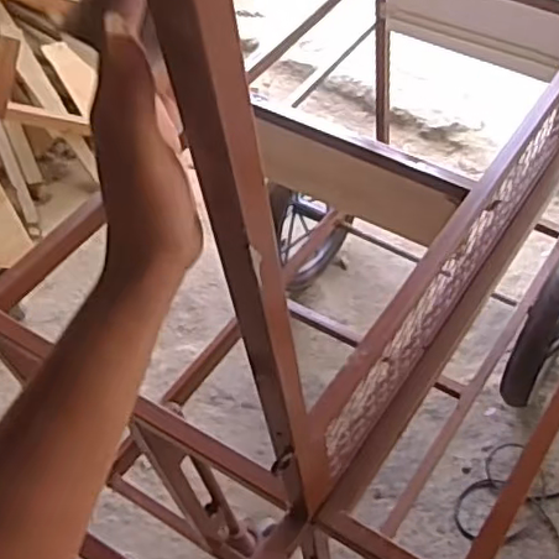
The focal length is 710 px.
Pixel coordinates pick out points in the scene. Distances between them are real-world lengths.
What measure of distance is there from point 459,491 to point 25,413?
5.105ft

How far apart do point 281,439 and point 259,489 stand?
23.7cm

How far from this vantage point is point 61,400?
1.393ft

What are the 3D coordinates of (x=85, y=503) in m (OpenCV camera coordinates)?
(-0.118, 0.138, 0.442)

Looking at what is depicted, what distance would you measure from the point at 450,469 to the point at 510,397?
0.272 meters

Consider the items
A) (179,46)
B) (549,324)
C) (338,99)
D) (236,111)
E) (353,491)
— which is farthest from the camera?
(338,99)

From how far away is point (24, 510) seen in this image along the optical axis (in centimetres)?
42.2

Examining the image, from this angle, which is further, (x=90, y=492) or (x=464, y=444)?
(x=464, y=444)

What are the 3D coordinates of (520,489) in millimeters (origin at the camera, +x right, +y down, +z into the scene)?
(297, 259, 838)

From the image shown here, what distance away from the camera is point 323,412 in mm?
728

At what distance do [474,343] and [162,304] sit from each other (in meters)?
1.745

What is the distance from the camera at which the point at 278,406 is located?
24.08 inches

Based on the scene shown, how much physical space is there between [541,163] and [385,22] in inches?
32.04

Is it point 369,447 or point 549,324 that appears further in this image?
point 549,324

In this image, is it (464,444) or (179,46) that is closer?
(179,46)

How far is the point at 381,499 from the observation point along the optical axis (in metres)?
1.791

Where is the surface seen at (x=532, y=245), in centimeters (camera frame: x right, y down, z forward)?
(78.3, -10.5, 215.1)

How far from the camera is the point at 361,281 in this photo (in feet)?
7.170

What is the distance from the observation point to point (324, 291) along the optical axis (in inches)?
88.73

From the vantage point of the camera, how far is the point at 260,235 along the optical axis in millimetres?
450

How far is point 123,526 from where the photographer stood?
189.0 centimetres

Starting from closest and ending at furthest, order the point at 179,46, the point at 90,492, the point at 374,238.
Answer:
the point at 179,46
the point at 90,492
the point at 374,238

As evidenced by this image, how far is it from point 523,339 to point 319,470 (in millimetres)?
947
